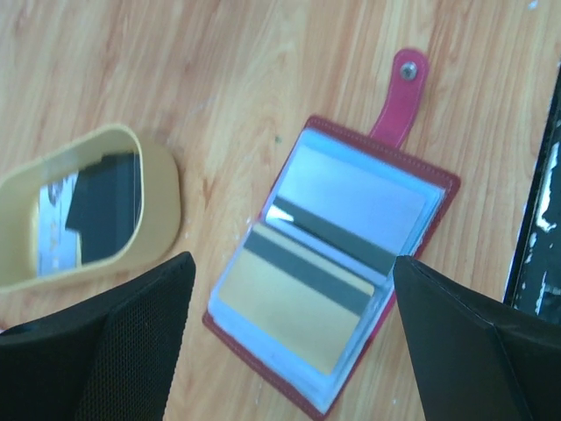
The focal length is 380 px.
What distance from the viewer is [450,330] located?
90 mm

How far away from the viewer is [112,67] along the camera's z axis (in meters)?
0.37

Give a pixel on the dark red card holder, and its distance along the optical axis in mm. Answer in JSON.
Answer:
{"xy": [426, 175], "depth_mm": 206}

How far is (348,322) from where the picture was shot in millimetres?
199

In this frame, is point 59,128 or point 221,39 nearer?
point 221,39

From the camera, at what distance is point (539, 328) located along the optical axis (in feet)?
0.25

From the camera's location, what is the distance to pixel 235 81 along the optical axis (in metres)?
0.29

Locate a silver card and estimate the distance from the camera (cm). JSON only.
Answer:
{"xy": [351, 197], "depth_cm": 21.9}

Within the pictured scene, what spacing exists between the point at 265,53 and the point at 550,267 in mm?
228

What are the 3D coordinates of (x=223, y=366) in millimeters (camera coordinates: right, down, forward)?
(-37, 103, 251)

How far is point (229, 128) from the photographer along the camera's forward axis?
28.5 cm

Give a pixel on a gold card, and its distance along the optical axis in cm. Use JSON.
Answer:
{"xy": [290, 298], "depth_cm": 21.4}

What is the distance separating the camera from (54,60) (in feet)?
1.36

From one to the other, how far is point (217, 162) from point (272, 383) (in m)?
0.16

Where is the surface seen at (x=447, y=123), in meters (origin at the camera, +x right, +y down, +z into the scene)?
(0.095, -0.050, 0.211)

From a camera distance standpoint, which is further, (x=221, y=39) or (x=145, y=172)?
(x=221, y=39)

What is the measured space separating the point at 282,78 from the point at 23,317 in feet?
1.07

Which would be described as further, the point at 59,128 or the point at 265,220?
the point at 59,128

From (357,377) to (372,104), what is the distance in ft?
0.53

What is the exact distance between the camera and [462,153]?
205mm
